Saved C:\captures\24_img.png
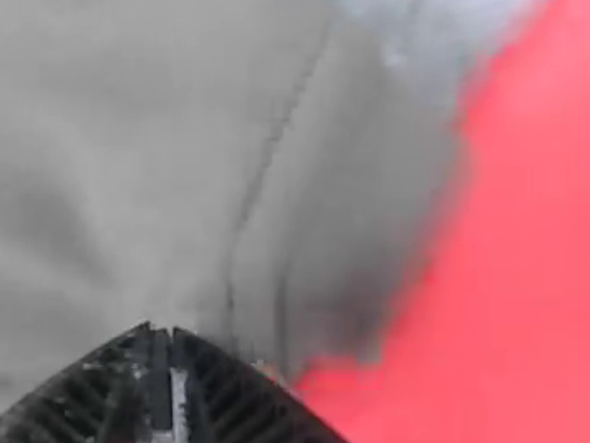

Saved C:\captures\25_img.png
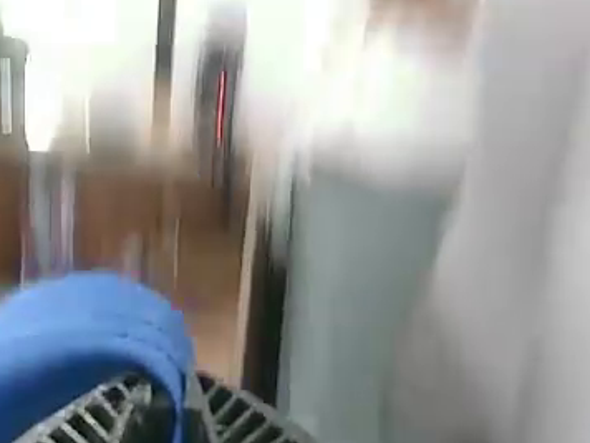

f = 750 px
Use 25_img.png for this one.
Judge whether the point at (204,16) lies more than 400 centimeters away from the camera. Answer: Nope.
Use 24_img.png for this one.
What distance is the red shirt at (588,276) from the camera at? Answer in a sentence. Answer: It's about 13.9 centimeters away.
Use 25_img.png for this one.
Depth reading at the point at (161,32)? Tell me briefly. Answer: Maybe 168.8 centimeters.
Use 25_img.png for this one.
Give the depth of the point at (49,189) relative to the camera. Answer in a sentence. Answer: It's roughly 135.8 centimeters from the lens.
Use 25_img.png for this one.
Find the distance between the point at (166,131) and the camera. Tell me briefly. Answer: Looks like 136.9 centimeters.
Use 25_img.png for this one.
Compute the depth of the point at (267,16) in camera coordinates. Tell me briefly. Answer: Looks like 166.2 centimeters.
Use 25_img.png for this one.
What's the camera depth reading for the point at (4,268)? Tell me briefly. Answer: About 136.2 centimeters from the camera.
